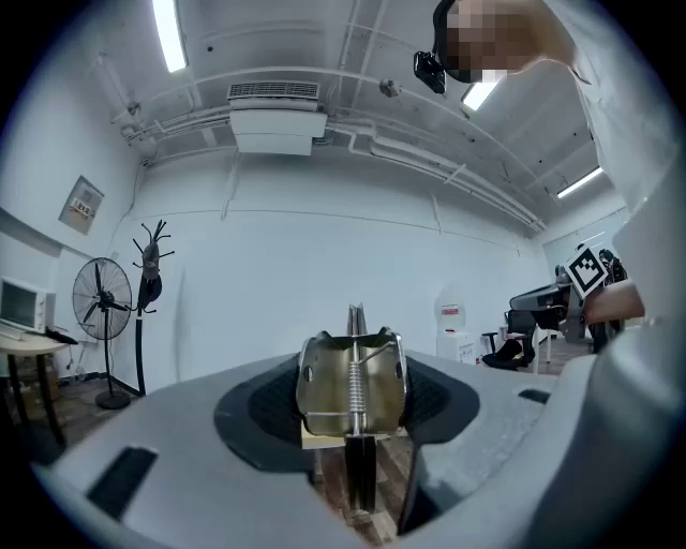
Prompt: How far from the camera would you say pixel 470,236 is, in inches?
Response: 83.6 inches

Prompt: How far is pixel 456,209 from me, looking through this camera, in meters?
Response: 2.211 meters

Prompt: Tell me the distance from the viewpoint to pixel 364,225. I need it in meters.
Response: 1.741 meters

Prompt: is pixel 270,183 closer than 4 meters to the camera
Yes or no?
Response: Yes

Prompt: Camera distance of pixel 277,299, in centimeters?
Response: 135.8 centimeters

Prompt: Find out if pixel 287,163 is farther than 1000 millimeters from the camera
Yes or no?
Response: Yes

